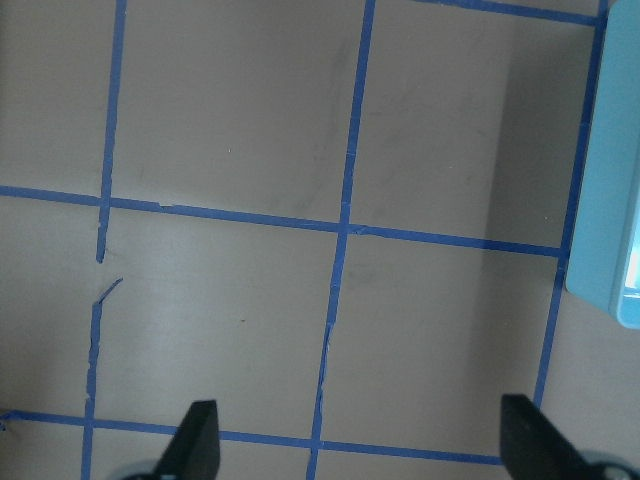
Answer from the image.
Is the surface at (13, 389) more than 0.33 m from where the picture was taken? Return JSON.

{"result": true}

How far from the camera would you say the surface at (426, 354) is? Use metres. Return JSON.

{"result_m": 0.505}

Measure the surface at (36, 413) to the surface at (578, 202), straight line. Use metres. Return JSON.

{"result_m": 0.623}

